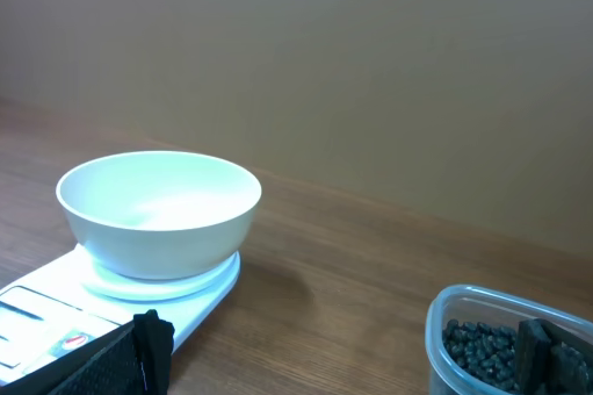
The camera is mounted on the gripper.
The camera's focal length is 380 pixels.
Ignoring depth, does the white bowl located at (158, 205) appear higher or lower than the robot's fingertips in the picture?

In the picture, the white bowl located at (158, 205) appears higher than the robot's fingertips.

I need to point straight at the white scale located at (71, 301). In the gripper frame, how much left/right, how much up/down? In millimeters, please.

The gripper should go 223 millimeters to the left and 131 millimeters down.

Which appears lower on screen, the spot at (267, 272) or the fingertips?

In the camera image, the fingertips appear lower than the spot at (267, 272).

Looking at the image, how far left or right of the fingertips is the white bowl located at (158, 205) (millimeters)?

Close to 202 millimeters to the left.

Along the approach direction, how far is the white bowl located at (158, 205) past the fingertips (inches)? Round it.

About 11 inches along the axis.

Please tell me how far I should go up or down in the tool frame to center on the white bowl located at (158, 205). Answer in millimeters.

The TCP, moving up or down in the gripper frame to center on the white bowl located at (158, 205), needs to go 103 millimeters down.

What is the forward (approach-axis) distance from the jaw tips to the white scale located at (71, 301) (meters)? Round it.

0.17 meters from the fingertips.

